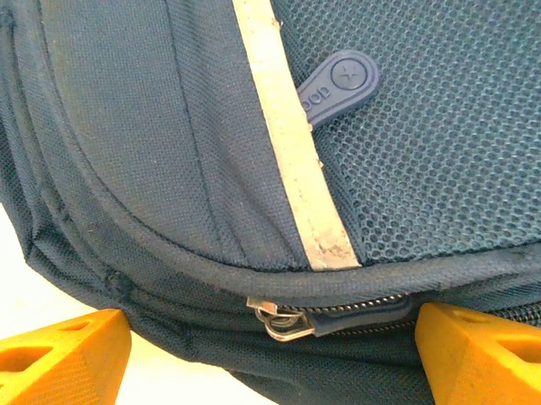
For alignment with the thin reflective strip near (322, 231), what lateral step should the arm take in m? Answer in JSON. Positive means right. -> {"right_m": 0.011}
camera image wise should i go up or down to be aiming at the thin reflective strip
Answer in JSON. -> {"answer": "up"}
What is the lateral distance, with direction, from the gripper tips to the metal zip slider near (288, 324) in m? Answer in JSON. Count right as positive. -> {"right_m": 0.005}
